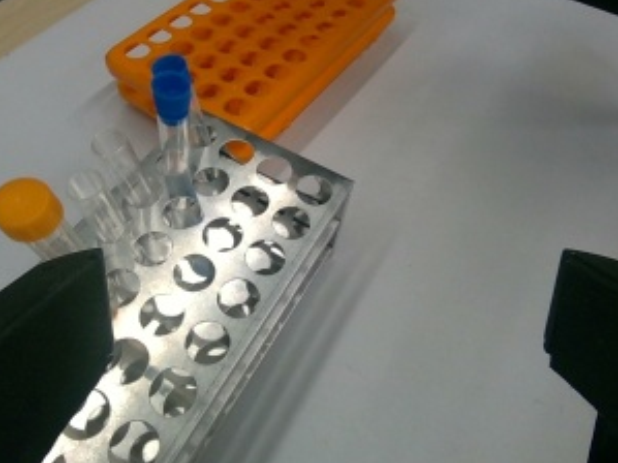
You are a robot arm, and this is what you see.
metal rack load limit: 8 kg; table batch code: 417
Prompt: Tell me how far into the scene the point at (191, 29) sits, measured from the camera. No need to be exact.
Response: 33 cm

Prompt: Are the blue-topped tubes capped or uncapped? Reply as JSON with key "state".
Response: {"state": "capped"}

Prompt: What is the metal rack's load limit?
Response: 8 kg

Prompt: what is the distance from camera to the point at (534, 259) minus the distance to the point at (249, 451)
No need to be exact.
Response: 8 cm

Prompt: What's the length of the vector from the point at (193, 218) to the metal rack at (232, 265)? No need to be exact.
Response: 3 cm

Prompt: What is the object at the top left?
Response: It is an orange rack with rows of round holes.

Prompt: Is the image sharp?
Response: No, it looks somewhat soft and low in resolution.

